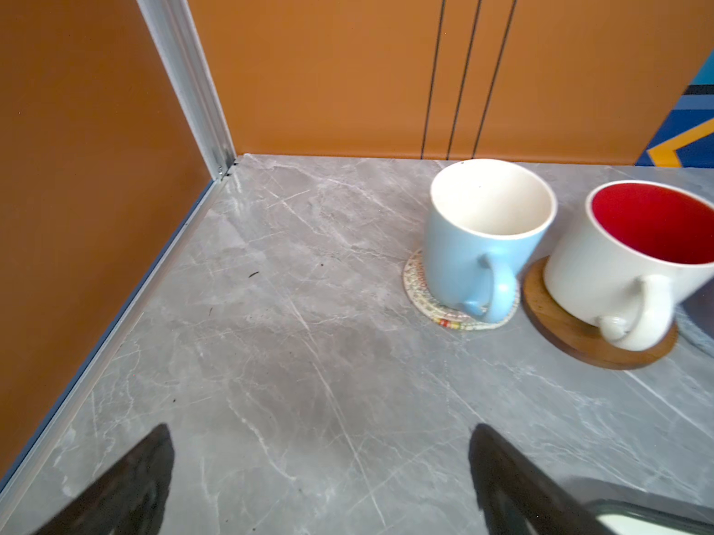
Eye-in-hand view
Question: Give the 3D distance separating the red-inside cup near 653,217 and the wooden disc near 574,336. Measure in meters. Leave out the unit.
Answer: 0.105

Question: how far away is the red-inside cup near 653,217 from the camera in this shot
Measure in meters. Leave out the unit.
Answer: 0.241

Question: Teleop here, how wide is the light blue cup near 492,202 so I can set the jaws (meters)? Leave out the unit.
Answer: 0.072

